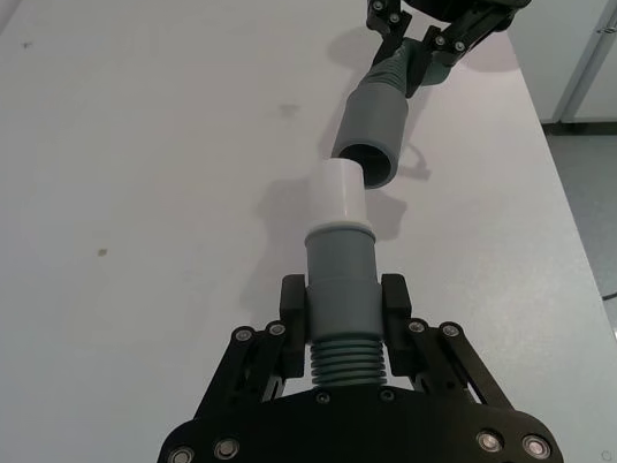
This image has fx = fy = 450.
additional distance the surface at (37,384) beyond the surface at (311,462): 15.8 cm.
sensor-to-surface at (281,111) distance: 41.4 cm.
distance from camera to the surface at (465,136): 37.9 cm.
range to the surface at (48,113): 41.7 cm.
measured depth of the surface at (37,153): 38.3 cm.
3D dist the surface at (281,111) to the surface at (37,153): 20.7 cm.
